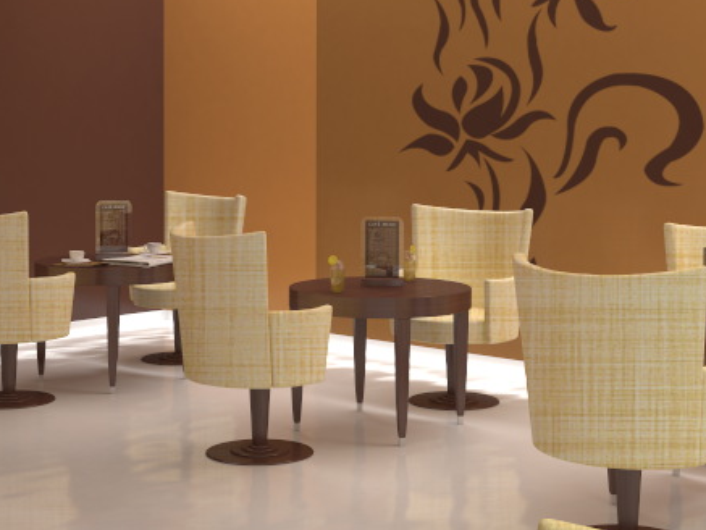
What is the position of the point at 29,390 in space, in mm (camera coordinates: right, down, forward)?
(-1759, 677, 7872)

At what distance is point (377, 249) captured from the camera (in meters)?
6.92

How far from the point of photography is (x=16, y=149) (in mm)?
9310

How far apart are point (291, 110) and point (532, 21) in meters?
1.98

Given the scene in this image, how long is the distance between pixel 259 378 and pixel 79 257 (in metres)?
2.15

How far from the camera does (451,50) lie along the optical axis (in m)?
8.43

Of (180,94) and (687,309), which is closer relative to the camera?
(687,309)

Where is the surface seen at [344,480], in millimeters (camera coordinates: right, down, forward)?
(-33, 881, 5962)

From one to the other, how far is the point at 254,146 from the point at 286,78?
0.55 m

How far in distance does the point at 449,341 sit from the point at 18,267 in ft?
7.20

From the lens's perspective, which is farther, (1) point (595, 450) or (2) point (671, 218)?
(2) point (671, 218)

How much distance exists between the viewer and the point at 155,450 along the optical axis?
256 inches

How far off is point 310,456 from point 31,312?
70.2 inches

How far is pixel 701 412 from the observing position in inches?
187

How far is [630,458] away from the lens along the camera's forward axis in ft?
15.5

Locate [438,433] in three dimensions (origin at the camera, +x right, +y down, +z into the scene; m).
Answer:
(0.40, 0.79, 6.84)

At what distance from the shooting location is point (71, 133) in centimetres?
964

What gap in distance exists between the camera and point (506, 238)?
7682 mm

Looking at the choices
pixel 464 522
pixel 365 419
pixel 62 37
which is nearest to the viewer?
pixel 464 522

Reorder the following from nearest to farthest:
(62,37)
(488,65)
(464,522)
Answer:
(464,522) → (488,65) → (62,37)

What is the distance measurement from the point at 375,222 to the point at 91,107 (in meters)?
3.53

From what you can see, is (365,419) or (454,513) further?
(365,419)

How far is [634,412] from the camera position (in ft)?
15.4
